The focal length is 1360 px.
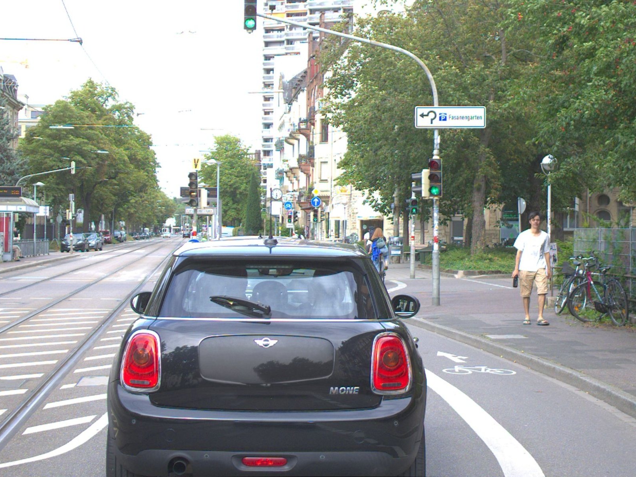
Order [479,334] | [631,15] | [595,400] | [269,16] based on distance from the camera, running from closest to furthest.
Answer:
[595,400] → [631,15] → [479,334] → [269,16]

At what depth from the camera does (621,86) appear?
1553 centimetres

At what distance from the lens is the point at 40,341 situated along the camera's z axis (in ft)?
62.0

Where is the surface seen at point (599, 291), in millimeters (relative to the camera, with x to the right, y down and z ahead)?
(4403, 834, 21323)

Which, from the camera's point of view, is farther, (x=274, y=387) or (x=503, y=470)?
(x=503, y=470)

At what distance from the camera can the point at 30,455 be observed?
9.40 m

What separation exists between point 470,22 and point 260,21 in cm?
2248

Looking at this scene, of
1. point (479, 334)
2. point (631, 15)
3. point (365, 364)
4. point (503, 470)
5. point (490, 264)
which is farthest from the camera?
point (490, 264)

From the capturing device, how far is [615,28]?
1549 cm

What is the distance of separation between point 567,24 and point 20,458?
924 cm

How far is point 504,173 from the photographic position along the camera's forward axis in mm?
50242

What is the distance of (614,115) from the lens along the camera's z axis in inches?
630

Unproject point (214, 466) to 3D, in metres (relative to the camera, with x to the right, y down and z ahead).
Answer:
(-0.50, 1.10, 6.65)

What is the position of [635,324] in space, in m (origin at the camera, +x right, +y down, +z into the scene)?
(4.77, 1.29, 20.49)

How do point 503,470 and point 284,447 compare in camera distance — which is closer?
point 284,447

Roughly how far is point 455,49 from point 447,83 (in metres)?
2.45

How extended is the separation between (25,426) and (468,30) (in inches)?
1539

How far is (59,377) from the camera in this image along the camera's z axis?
47.5 ft

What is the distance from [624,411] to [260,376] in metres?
6.14

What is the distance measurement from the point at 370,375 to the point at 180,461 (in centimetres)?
100

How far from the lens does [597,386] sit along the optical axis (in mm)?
13124

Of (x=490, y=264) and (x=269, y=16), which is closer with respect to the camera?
(x=269, y=16)

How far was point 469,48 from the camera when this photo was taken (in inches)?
1961
